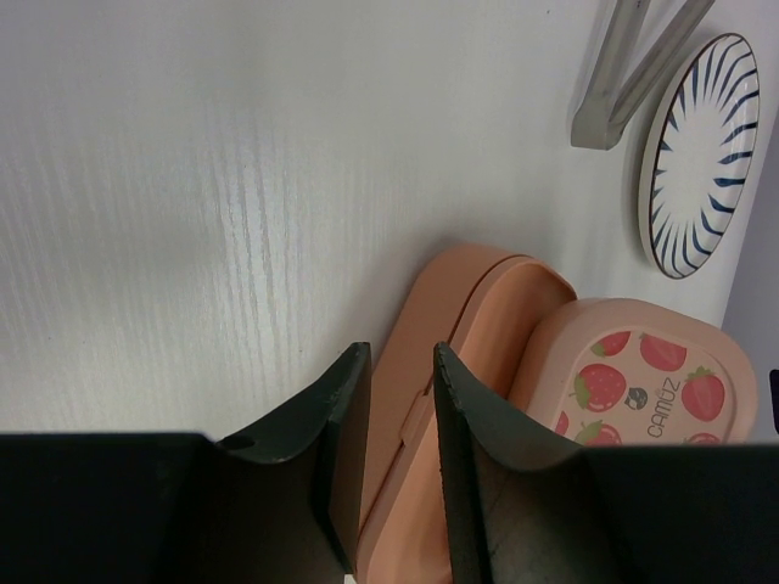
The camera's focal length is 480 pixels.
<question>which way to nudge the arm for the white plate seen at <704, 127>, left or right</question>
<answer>right</answer>
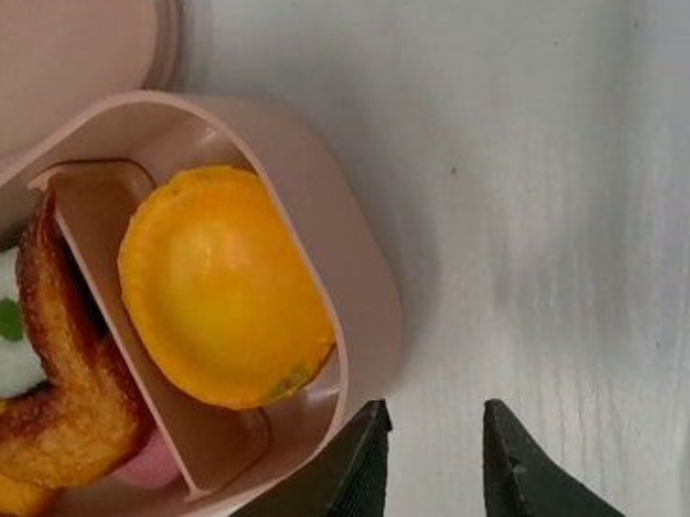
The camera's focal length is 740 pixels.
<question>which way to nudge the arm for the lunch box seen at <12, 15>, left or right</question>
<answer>left</answer>
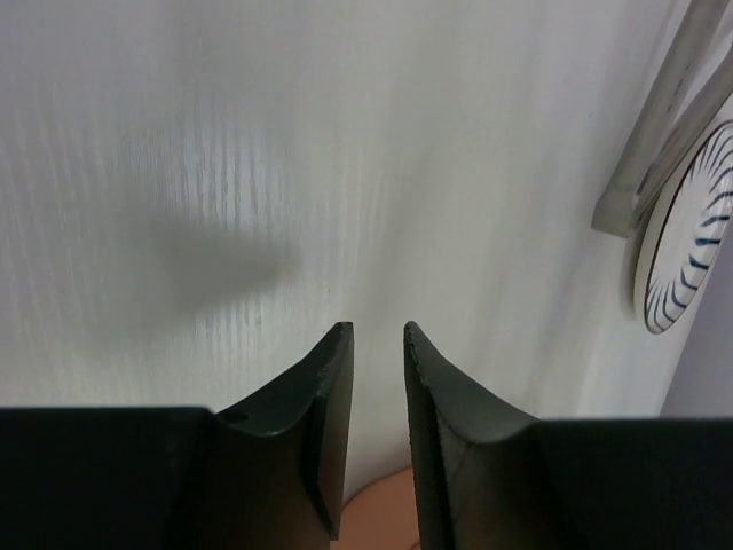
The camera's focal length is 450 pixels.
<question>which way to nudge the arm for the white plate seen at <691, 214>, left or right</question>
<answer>right</answer>
